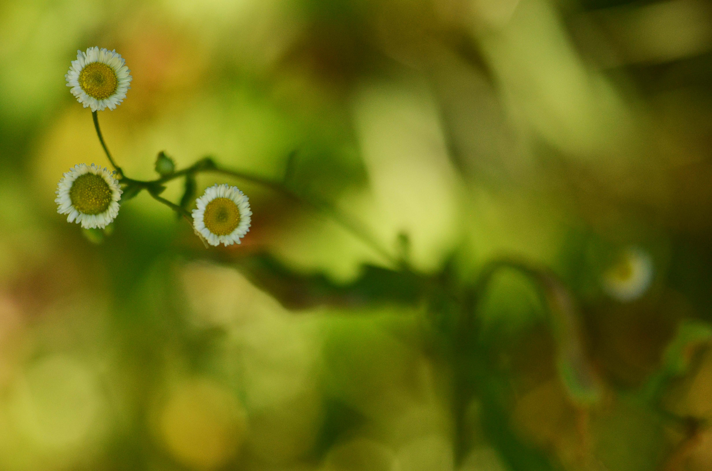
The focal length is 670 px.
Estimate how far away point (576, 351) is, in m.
0.168
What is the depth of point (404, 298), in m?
0.178
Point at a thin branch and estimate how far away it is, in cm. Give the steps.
Location: (104, 145)
Edges: (91, 111), (121, 179)
Apparent span = √((121 − 91)² + (179 − 111)²) = 74 px
Physical span ≈ 1.4 cm
Depth = focal length × physical span / apparent span = 670 × 1.4 / 74 = 12.7 cm
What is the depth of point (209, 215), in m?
0.135
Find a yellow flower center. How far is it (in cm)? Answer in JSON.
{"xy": [90, 194], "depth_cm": 13.1}
